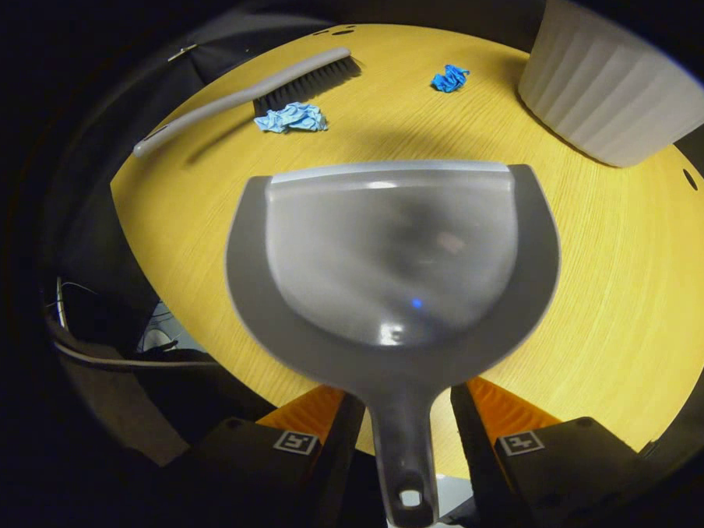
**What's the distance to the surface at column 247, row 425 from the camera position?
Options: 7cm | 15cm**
7cm

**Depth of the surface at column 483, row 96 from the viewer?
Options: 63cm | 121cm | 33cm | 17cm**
17cm

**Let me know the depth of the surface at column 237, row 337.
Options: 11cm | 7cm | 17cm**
17cm

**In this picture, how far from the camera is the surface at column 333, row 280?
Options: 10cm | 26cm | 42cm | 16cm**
16cm

